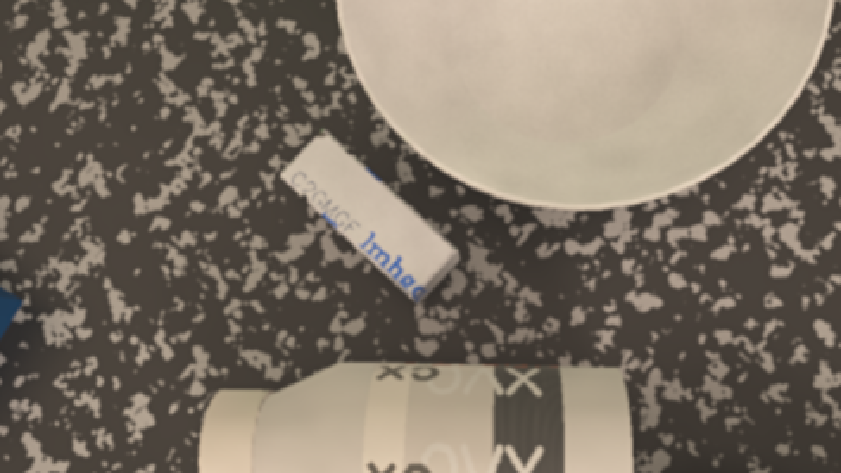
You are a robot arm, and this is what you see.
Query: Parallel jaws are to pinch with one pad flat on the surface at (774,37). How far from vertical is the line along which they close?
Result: 54°
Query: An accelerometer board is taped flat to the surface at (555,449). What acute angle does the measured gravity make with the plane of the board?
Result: 82°
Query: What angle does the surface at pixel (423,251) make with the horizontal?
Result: 0°
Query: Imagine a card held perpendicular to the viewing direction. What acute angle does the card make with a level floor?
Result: 13°
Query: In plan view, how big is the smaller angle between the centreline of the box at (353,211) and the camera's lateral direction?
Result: 43°
